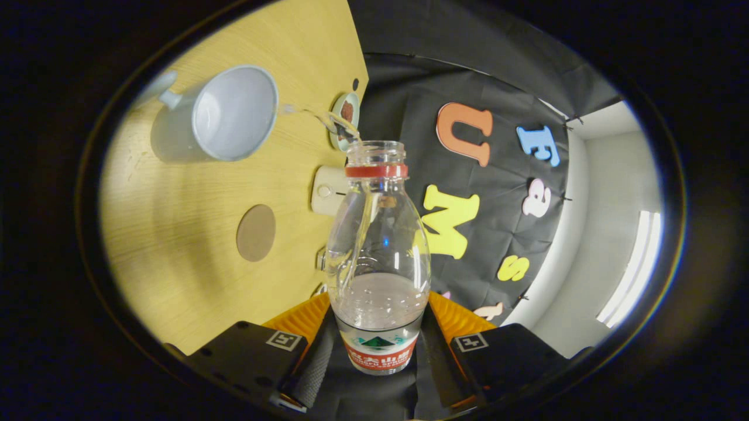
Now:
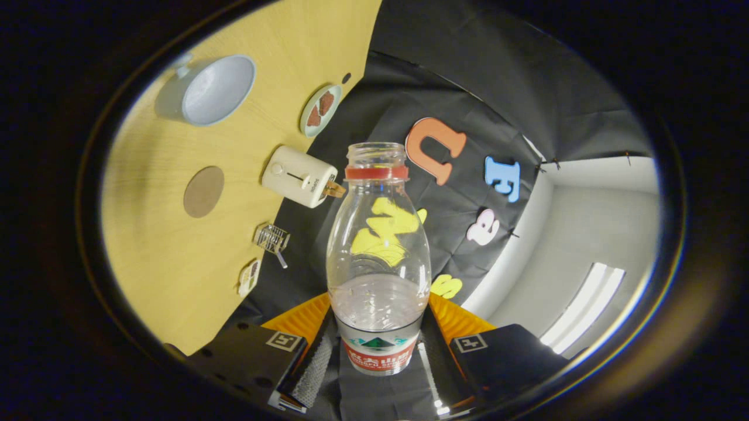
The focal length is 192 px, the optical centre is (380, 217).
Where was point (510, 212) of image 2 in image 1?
[557, 176]
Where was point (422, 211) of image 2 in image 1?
[474, 197]
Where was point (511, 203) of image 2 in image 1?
[554, 167]
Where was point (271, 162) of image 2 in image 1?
[316, 185]
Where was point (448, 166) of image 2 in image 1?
[485, 145]
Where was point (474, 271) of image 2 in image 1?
[538, 245]
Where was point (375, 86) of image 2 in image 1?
[388, 86]
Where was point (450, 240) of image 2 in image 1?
[508, 219]
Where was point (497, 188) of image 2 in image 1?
[537, 156]
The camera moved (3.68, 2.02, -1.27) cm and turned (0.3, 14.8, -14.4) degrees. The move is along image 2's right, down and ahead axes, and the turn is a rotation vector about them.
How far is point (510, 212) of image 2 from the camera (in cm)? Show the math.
In image 1: (557, 176)
Lens distortion: too large to triangulate
Estimated depth ≈ 112.6 cm
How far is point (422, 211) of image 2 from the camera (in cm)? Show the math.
In image 1: (474, 197)
Lens distortion: too large to triangulate
Estimated depth ≈ 93.6 cm
